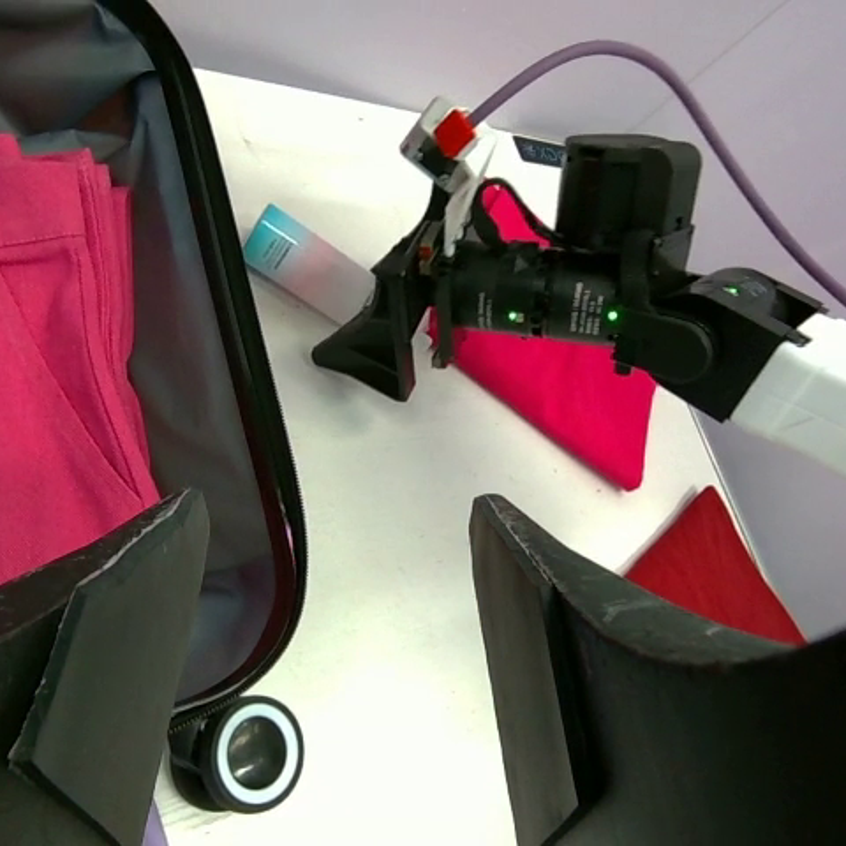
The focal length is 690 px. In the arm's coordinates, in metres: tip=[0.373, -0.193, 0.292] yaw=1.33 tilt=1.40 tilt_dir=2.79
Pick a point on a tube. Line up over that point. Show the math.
Tube: pixel (295, 252)
Spot straight below the gripper: (75, 672)
Offset right in the image ~ 0.082 m
Offset up in the image ~ 0.277 m
Image right, in the arm's axes = (cos(yaw), sin(yaw)) = (cos(1.33), sin(1.33)) = (0.238, 0.971)
Image up, in the arm's axes = (-sin(yaw), cos(yaw)) = (-0.971, 0.238)
Move = offset right * image right + offset up * image up = 0.082 * (0.238, 0.971) + 0.277 * (-0.971, 0.238) = (-0.249, 0.146) m
Target = tip + move = (0.373, -0.193) + (-0.249, 0.146) = (0.124, -0.047) m
Distance to move = sqrt((-0.249)**2 + 0.146**2) = 0.289 m
Lined up before the move (within 0.02 m)? 0.289 >= 0.02, so no
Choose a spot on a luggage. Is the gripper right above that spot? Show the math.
Luggage: pixel (233, 441)
Spot straight below the gripper: (75, 672)
Offset right in the image ~ 0.037 m
Offset up in the image ~ 0.101 m
Image right, in the arm's axes = (cos(yaw), sin(yaw)) = (cos(1.33), sin(1.33)) = (0.238, 0.971)
Image up, in the arm's axes = (-sin(yaw), cos(yaw)) = (-0.971, 0.238)
Move = offset right * image right + offset up * image up = 0.037 * (0.238, 0.971) + 0.101 * (-0.971, 0.238) = (-0.089, 0.060) m
Target = tip + move = (0.373, -0.193) + (-0.089, 0.060) = (0.284, -0.133) m
Distance to move = sqrt((-0.089)**2 + 0.060**2) = 0.107 m
Lined up (within 0.02 m)? 0.107 >= 0.02, so no
